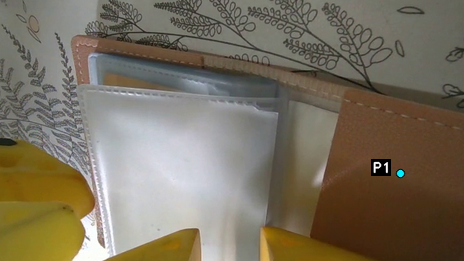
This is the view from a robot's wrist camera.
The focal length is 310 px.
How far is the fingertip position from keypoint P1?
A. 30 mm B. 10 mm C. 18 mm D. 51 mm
D
